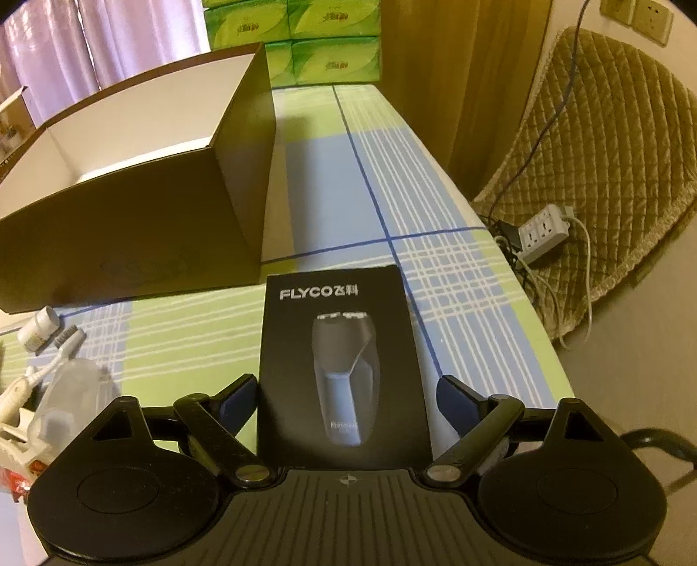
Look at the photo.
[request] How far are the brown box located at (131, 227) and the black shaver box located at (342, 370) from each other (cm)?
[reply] 15.7
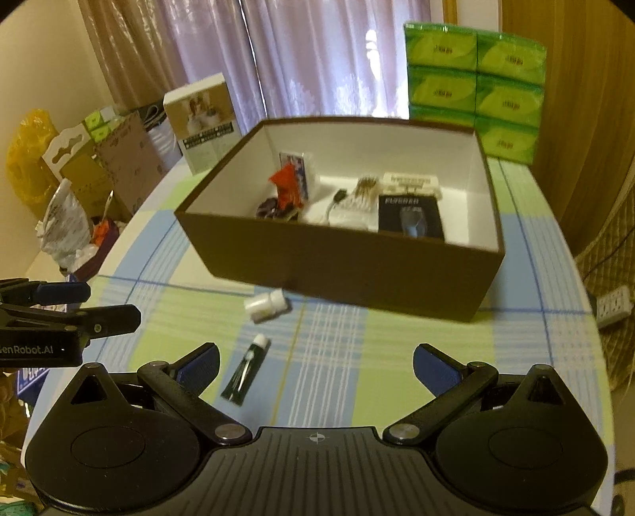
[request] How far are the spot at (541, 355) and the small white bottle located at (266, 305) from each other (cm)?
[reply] 32.6
